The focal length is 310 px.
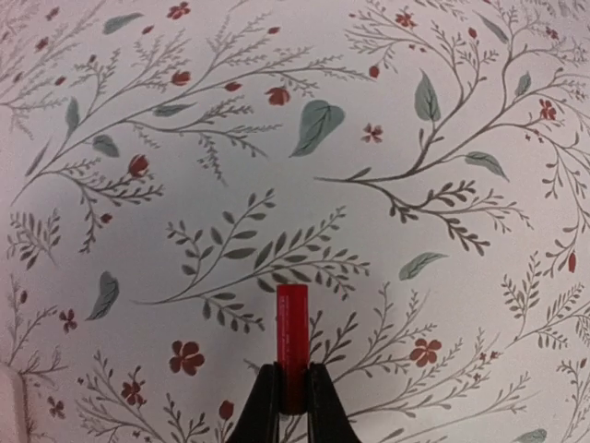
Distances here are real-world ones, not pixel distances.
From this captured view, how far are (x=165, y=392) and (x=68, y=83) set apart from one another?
193 millimetres

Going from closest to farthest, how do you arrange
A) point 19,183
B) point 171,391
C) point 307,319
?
point 307,319 < point 171,391 < point 19,183

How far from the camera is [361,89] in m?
0.147

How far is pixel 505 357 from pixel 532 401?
36mm

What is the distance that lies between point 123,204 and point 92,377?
0.090 m

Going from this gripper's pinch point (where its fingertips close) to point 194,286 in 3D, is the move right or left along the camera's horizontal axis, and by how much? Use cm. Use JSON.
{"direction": "left", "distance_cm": 4.3}

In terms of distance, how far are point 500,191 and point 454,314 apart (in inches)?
2.58

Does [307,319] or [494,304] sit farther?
[494,304]

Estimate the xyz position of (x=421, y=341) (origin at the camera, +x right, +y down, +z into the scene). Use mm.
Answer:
(56, 54, 122)

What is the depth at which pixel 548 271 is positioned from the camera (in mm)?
125

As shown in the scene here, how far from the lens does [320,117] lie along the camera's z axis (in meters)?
0.144

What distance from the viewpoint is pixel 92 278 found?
0.131m

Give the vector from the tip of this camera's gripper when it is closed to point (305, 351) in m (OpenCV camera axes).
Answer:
(0.004, -0.010, 0.001)

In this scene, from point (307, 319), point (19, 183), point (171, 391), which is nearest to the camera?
point (307, 319)

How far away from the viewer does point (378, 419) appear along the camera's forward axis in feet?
0.377

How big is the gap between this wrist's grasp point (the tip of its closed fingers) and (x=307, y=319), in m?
0.021

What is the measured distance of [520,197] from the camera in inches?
5.25

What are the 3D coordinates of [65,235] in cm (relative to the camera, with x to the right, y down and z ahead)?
(-11.9, 1.0, 13.6)

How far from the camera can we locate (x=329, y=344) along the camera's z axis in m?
0.123

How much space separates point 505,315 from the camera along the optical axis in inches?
4.80

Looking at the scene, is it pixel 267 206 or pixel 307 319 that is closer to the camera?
pixel 307 319

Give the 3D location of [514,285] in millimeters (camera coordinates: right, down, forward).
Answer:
(108, 33, 125)

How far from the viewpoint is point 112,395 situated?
11.9 centimetres

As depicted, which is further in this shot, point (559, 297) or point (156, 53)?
point (156, 53)

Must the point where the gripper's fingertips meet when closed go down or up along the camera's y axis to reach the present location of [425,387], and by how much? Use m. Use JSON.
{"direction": "down", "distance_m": 0.023}

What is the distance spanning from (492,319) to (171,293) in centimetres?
14.8
